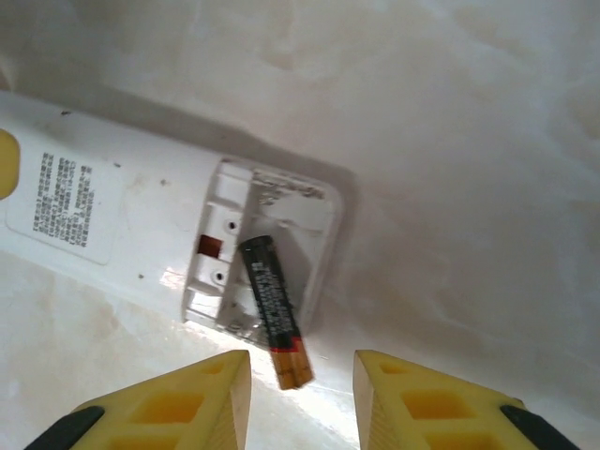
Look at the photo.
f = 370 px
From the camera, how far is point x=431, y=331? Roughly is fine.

Maybe 11 centimetres.

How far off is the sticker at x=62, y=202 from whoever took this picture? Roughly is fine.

Maybe 12 centimetres.

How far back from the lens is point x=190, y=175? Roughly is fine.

The camera is 11 centimetres from point x=190, y=175.

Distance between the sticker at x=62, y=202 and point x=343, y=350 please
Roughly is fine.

roughly 10 centimetres

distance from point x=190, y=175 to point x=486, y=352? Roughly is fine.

Close to 10 centimetres.

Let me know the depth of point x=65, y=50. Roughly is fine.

Roughly 13 centimetres from the viewpoint.

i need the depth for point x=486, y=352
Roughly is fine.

11 centimetres from the camera.

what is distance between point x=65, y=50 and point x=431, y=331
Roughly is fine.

Straight line: 16 centimetres.

